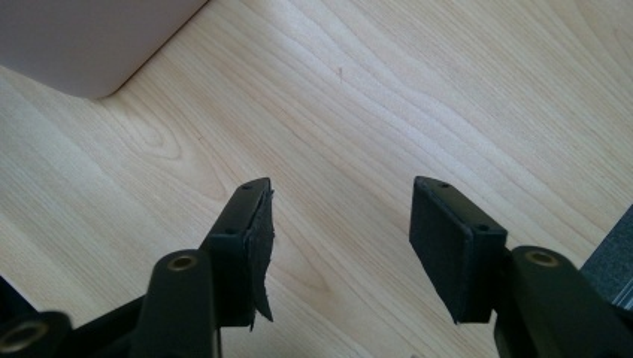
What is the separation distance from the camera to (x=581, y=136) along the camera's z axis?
19.3 cm

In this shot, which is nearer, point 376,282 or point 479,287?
point 479,287

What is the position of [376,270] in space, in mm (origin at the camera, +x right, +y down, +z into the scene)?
(35, 53, 185)

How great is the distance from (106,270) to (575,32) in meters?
0.315

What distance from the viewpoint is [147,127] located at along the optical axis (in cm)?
19.1

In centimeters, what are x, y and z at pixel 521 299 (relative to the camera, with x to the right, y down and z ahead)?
(3.8, 2.3, 6.0)

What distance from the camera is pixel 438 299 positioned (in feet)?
0.602

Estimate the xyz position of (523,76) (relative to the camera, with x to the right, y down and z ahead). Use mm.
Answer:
(126, -62, 196)

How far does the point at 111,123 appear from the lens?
0.191m

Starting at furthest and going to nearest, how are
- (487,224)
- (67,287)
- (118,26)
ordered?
(67,287) > (118,26) > (487,224)

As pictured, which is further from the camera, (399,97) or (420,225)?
(399,97)

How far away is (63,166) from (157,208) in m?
0.061

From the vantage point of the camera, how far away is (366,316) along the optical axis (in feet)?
0.598

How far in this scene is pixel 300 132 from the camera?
192mm

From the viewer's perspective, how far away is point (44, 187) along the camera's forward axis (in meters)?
0.188

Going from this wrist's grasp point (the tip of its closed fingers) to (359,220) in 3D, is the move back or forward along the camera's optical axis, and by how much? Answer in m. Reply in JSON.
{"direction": "forward", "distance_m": 0.075}

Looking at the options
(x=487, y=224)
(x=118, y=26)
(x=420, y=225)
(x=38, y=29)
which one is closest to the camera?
(x=487, y=224)

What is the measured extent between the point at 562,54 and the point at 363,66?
123 mm

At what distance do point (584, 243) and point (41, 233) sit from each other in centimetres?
31.4

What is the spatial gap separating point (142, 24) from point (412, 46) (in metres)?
0.152

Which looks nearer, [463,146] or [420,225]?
[420,225]

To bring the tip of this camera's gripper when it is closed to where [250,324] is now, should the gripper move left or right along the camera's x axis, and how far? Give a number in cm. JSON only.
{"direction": "left", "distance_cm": 2.4}

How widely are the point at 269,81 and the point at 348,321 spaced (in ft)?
0.482

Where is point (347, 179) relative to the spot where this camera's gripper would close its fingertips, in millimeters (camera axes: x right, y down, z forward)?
(9, -6, 77)

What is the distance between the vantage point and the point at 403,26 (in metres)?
0.199

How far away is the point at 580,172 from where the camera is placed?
0.191 metres

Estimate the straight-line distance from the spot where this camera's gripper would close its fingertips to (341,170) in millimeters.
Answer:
78
